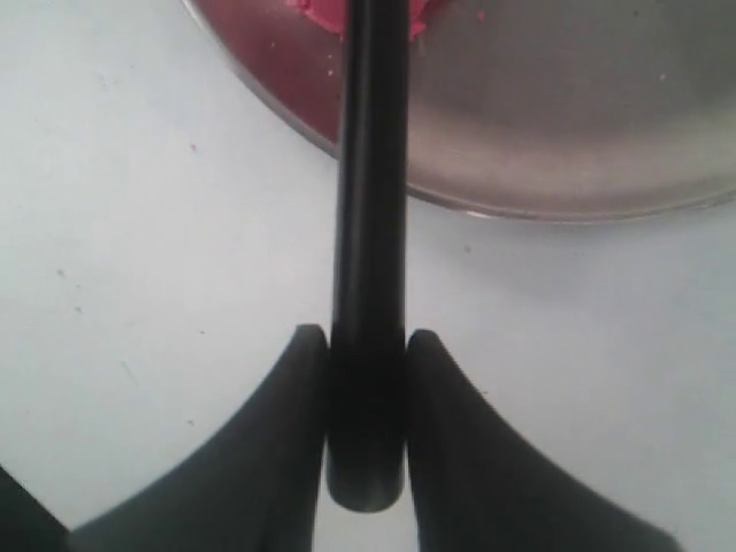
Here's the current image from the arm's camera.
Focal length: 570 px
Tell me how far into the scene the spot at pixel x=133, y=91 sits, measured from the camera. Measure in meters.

0.208 meters

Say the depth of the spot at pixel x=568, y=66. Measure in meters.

0.182 meters

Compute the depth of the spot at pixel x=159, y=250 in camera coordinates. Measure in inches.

8.4 inches

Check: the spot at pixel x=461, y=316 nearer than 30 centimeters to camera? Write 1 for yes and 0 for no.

1

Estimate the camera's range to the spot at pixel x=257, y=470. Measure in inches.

2.8 inches

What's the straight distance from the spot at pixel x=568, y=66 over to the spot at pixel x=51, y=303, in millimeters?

205 millimeters

